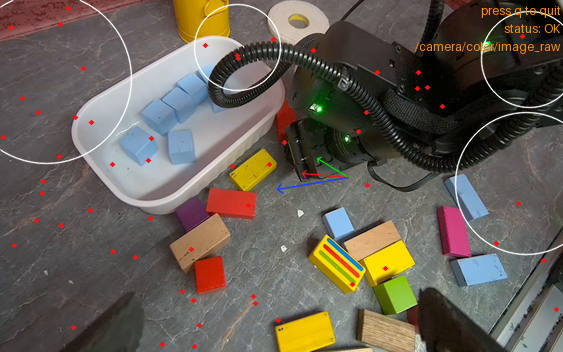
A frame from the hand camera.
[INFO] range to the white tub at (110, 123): 0.359 meters
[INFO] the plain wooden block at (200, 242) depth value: 0.316 meters
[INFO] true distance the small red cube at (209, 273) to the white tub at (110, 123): 0.224 meters
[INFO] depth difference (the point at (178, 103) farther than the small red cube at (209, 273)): 0.075 meters
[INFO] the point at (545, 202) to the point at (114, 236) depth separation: 0.106 meters
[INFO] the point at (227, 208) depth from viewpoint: 0.351 meters
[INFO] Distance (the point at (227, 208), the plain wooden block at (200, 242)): 0.052 meters
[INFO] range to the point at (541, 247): 0.408 meters
